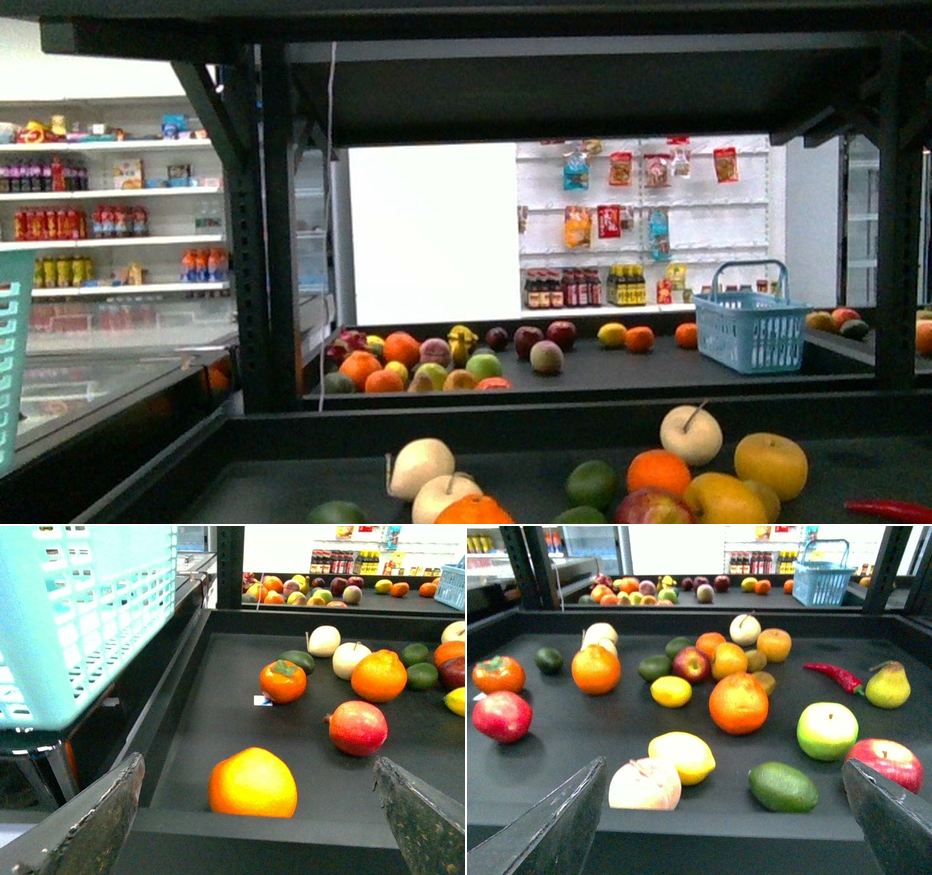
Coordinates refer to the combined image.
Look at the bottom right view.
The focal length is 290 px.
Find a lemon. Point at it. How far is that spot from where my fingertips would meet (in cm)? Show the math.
Where the fingertips would meet: at (721, 768), depth ≈ 10.0 cm
Lemon: at (671, 691), depth ≈ 55.1 cm
Ahead = object depth − fingertip depth = 55.1 − 10.0 = 45.1 cm
Right of the fingertips ≈ -6.2 cm
Down from the fingertips ≈ -4.6 cm
Distance = √(ahead² + right² + down²) = √(45.1² + (-6.2)² + (-4.6)²) = 45.8 cm
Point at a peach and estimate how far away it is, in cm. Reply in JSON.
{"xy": [646, 785], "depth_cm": 30.6}
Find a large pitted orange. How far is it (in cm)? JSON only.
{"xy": [738, 703], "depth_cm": 45.7}
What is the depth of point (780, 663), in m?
0.746
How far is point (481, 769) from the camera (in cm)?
41.3
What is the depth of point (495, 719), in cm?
42.3
